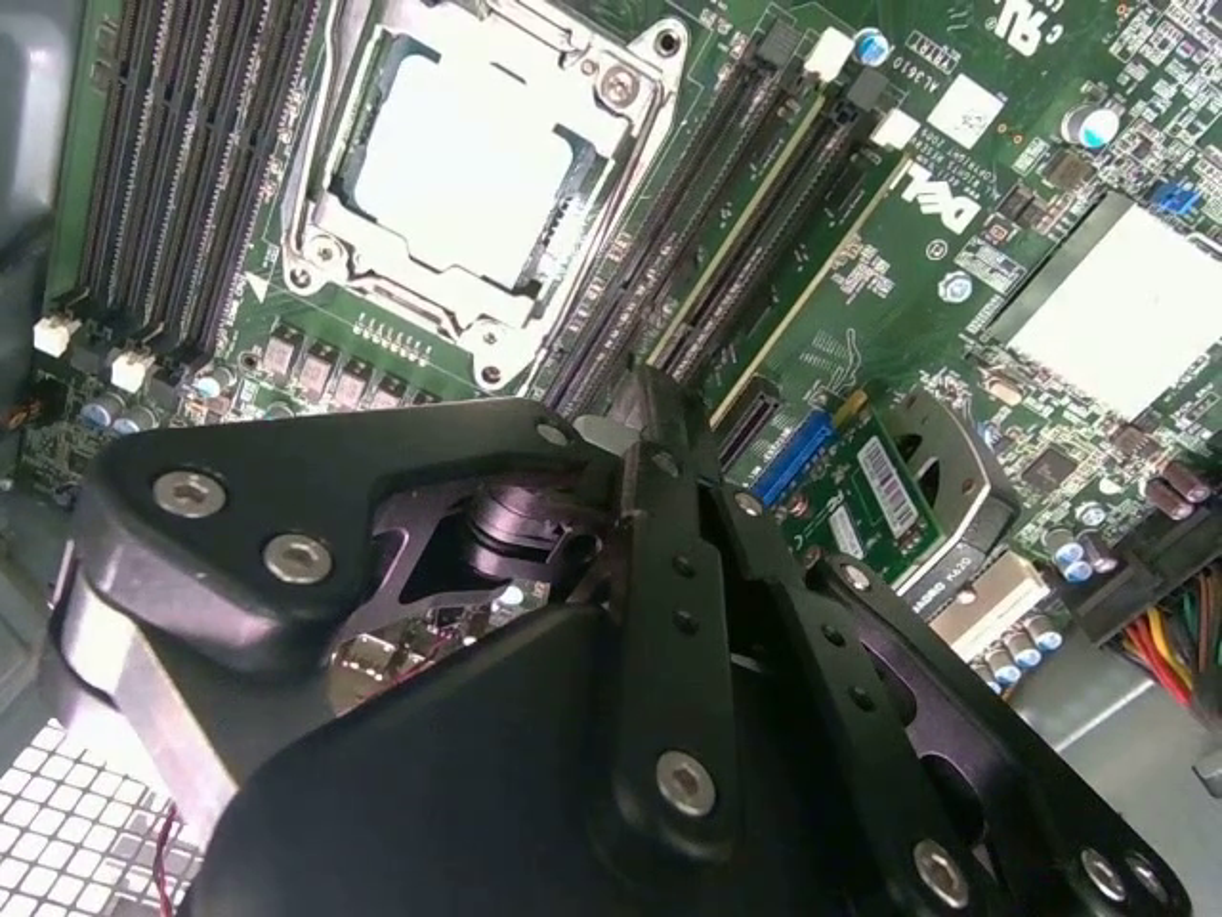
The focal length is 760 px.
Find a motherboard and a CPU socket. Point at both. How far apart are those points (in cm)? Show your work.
Motherboard: at (913, 234), depth: about 18.6 cm
CPU socket: at (478, 148), depth: about 17.4 cm
Gap across the image: about 10.7 cm
Depth gap = 18.6 - 17.4 = 1.2 cm
Straight-line distance = sqrt(gap across the image^2 + depth gap^2) = sqrt(10.7^2 + 1.2^2) = 10.8 cm
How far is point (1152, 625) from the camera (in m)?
0.212
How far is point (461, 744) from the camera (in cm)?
6.6
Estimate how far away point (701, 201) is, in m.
0.183
